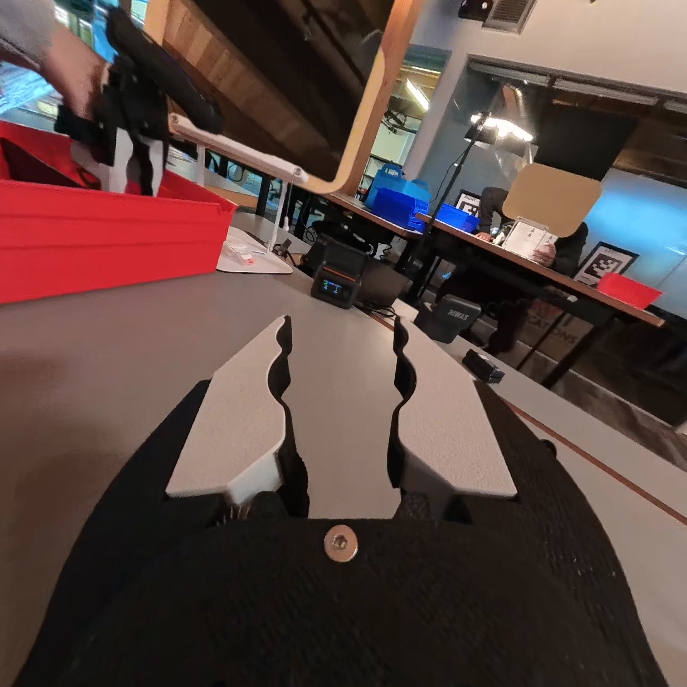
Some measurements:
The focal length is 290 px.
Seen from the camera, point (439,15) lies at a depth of 313.8 centimeters.
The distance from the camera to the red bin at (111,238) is 27.3 centimeters.
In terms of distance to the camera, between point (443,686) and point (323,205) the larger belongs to point (323,205).
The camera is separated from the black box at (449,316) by 48.9 centimeters.
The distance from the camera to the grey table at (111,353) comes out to 23.9 centimeters.
